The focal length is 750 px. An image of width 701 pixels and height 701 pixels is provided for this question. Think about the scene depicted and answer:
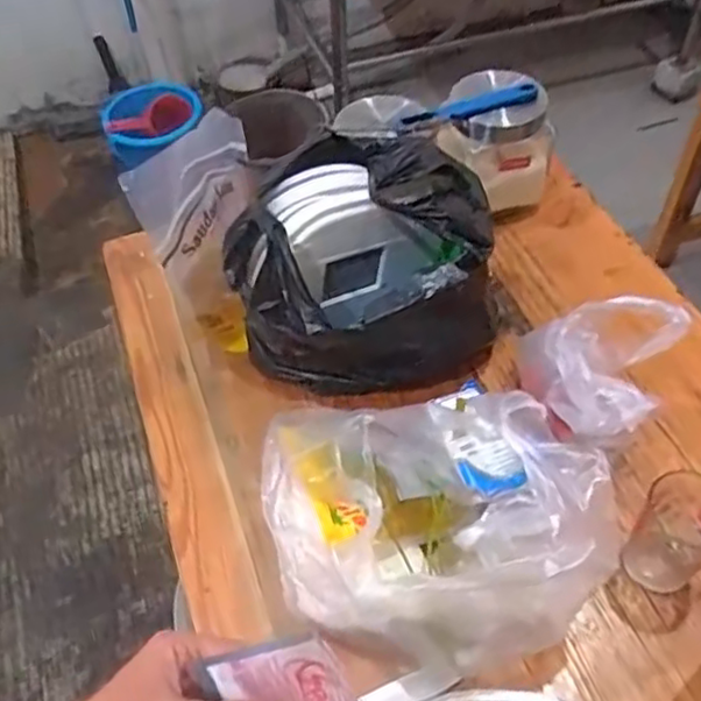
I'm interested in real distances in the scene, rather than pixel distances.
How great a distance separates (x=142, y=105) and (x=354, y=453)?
1.981 m

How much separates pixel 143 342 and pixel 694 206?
137.2cm

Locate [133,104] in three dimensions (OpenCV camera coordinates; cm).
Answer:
(-65.8, -74.6, 225.8)

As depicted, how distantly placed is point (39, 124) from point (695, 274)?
212.5 cm

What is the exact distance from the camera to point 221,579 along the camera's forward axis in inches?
25.28

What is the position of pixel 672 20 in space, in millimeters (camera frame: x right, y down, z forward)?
(928, -951, 2148)

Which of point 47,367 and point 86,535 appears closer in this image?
point 86,535

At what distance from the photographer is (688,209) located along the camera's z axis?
169.3 centimetres

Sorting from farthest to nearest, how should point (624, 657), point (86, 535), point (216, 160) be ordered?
point (86, 535)
point (216, 160)
point (624, 657)

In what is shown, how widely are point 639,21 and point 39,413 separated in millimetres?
1957

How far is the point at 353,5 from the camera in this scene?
2.150 metres

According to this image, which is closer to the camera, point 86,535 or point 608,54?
point 86,535

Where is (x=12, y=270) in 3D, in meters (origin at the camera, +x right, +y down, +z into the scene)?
(-0.955, -0.225, 2.104)

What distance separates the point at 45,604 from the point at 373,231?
1166 mm

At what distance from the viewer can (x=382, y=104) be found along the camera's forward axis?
811 millimetres

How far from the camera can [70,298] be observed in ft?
6.627

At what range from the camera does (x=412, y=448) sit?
0.622 metres

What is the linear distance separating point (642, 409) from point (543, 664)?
0.709 ft

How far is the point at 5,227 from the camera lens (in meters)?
2.131

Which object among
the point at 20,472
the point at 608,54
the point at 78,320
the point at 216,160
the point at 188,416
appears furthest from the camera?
the point at 608,54

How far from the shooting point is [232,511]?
0.686 metres

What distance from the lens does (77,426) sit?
172.7 cm

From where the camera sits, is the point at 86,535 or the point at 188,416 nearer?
the point at 188,416
